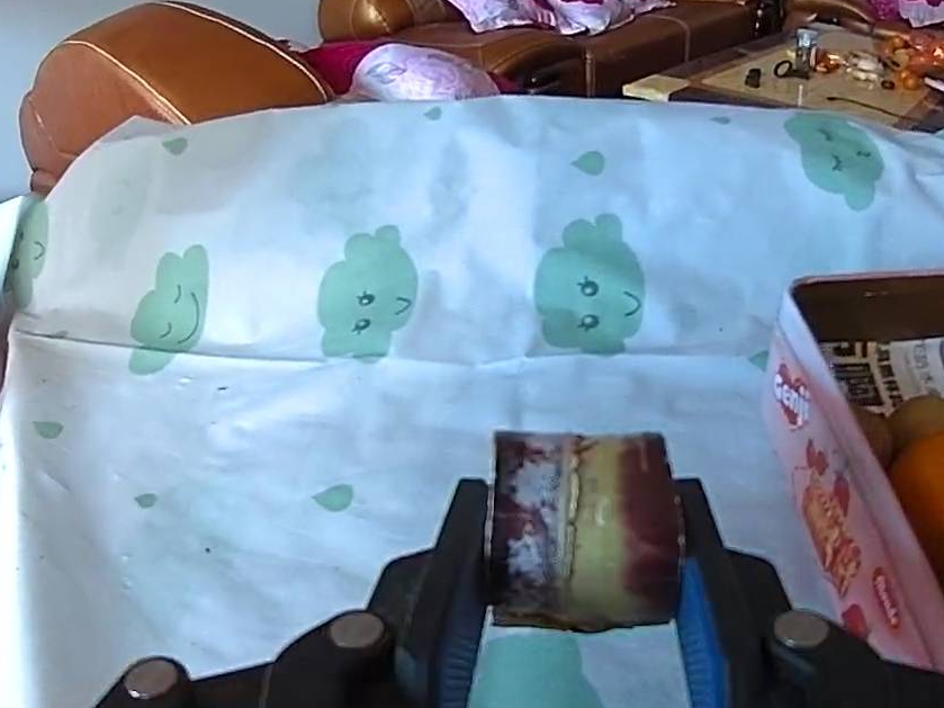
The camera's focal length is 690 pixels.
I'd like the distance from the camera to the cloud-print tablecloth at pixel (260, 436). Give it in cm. ~22.6 centimetres
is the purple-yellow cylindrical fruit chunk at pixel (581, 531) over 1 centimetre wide Yep
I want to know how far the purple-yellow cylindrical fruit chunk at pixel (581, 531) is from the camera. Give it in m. ~0.097 metres
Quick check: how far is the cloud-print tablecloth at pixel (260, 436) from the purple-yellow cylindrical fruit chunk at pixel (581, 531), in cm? ~17.2 centimetres
